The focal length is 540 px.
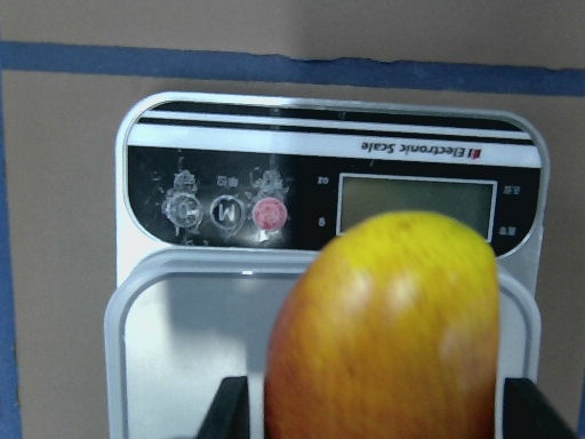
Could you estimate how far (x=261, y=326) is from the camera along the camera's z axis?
180mm

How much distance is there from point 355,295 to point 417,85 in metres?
0.104

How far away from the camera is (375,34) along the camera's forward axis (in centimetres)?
19.2

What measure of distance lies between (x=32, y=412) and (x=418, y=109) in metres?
0.192

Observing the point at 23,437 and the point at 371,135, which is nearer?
the point at 371,135

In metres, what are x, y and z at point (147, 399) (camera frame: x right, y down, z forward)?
(-0.049, 0.062, 0.186)

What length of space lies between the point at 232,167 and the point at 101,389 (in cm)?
10.9

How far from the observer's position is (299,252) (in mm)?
187

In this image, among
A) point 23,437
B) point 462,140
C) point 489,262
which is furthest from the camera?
point 23,437

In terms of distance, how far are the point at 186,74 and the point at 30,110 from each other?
2.26 inches

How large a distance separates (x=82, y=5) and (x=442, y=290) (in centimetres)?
15.7

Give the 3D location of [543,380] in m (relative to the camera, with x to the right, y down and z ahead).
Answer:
(0.107, 0.068, 0.220)

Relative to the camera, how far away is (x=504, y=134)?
0.179 metres

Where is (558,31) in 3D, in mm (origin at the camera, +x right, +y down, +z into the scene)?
(98, -69, 191)

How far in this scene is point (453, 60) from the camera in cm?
19.4

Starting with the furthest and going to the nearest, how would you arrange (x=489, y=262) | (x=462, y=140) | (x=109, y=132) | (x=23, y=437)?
(x=23, y=437) > (x=109, y=132) > (x=462, y=140) > (x=489, y=262)

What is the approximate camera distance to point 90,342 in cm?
21.6

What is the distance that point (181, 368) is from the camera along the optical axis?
18.4cm

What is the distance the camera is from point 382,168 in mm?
182

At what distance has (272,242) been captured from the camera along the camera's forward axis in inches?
7.37

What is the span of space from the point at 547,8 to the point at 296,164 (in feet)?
0.357

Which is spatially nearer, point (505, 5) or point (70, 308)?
point (505, 5)

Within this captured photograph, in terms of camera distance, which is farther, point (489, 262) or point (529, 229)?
point (529, 229)
